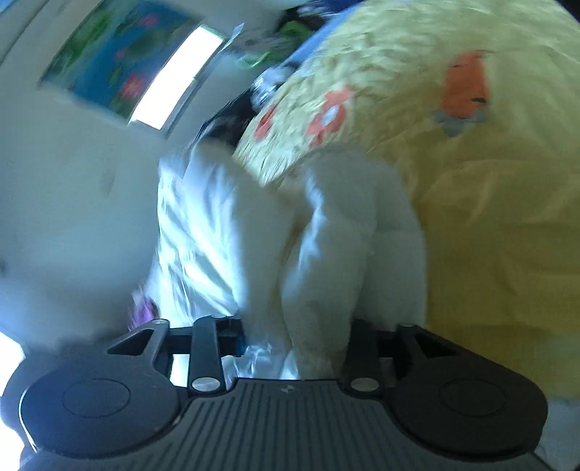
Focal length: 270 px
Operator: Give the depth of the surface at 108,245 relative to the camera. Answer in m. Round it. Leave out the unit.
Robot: 1.9
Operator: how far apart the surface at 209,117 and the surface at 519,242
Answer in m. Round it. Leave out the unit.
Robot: 2.4
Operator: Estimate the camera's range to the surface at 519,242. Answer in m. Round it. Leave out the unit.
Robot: 0.1
